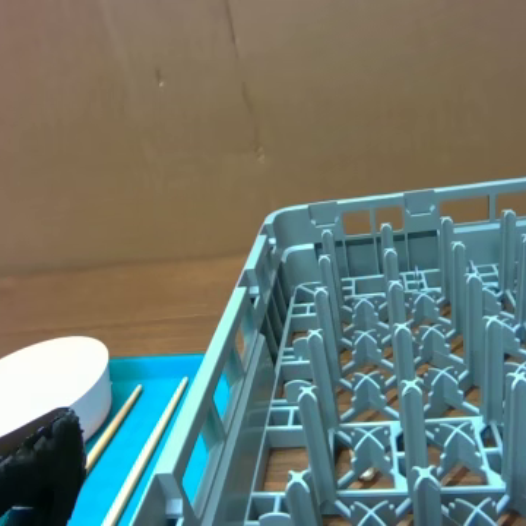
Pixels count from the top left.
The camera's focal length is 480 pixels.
what's the forward distance to the chopstick @ (116,422) from the fingertips along the gripper's axis
approximately 21.5 centimeters
Approach-axis distance from fingertips to the bowl @ (35,387), please.
approximately 22.0 centimeters
Q: lateral offset of the chopstick @ (116,422) from the end effector's fingertips.
15.3 centimeters left
